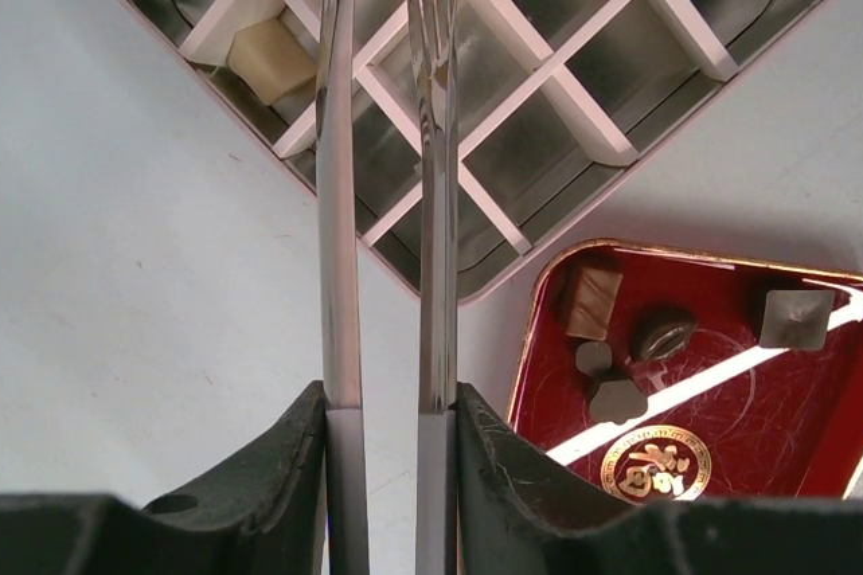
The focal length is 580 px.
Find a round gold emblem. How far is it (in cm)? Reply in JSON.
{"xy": [658, 460], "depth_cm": 29.8}
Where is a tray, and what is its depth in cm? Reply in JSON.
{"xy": [769, 430], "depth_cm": 28.6}
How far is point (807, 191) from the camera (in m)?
0.25
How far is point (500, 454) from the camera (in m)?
0.09
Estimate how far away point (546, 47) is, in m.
0.19
